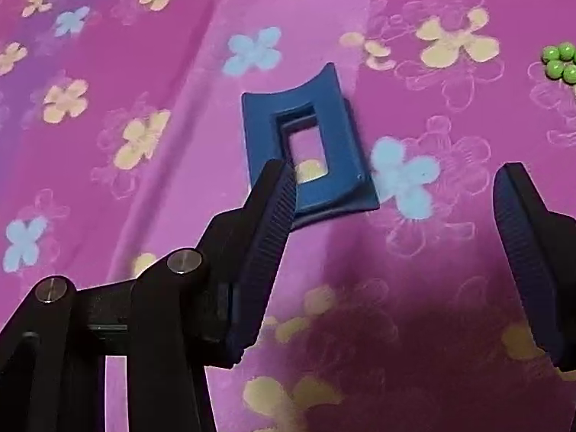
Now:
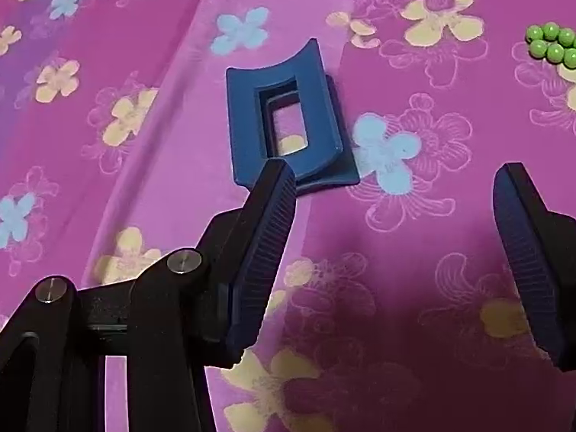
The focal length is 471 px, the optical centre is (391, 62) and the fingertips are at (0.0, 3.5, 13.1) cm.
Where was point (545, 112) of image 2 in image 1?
[562, 133]
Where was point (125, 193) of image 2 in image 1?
[139, 219]
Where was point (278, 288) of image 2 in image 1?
[295, 312]
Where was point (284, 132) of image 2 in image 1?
[301, 157]
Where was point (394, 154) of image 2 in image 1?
[412, 178]
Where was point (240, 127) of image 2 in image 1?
[257, 153]
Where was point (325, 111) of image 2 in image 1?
[344, 137]
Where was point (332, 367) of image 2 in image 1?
[354, 393]
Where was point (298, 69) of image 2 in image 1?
[315, 94]
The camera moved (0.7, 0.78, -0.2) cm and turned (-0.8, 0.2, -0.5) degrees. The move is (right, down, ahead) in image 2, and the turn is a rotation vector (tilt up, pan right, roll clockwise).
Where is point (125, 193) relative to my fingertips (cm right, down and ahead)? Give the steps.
Same point in image 1: (139, 219)
Lens distortion: too large to triangulate
Estimated depth ≈ 20.1 cm
Right of the camera ≈ -13.2 cm
Down from the camera ≈ 6.5 cm
From the fingertips = (right, down, depth) − fingertips = (-13.2, 6.5, 20.1) − (0.0, 3.5, 13.1) = (-13.2, 3.0, 7.0) cm
Between the fingers? no
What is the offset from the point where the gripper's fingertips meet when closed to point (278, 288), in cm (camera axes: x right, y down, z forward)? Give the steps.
Same point in image 1: (295, 312)
Lens distortion: too large to triangulate
Estimated depth ≈ 17.1 cm
Right of the camera ≈ -4.6 cm
Down from the camera ≈ 9.2 cm
From the fingertips = (right, down, depth) − fingertips = (-4.6, 9.2, 17.1) − (0.0, 3.5, 13.1) = (-4.6, 5.7, 4.0) cm
Between the fingers? no
